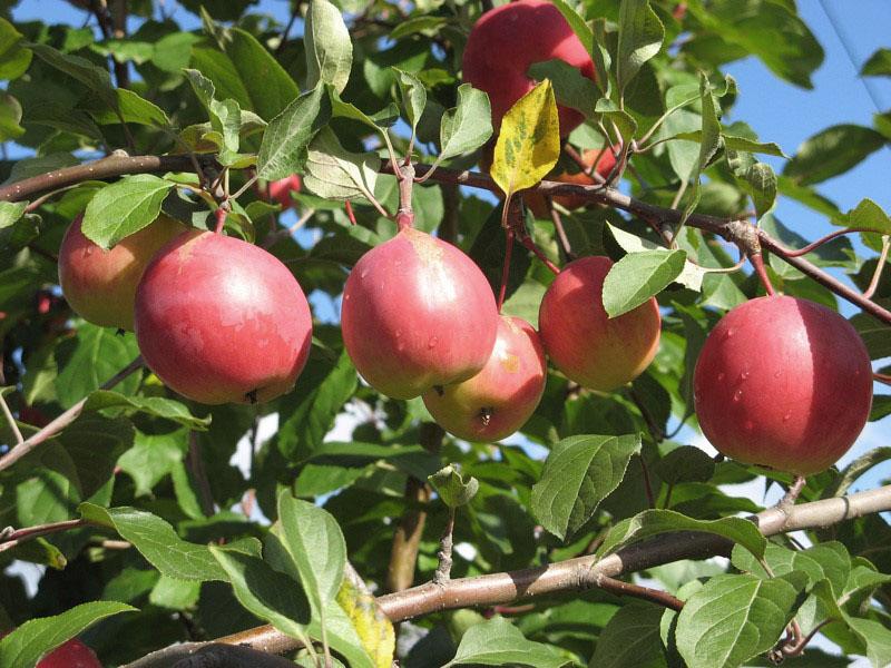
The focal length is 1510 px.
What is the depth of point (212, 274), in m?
0.467
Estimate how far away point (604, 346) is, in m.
0.518
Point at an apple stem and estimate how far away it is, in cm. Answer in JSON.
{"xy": [506, 266], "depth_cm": 53.6}
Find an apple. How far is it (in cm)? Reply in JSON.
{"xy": [222, 321], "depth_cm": 46.4}
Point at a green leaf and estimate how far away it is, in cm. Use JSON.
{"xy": [164, 543], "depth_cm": 47.4}
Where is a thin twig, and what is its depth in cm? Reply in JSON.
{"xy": [639, 592], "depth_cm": 49.1}
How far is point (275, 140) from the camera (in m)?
0.488
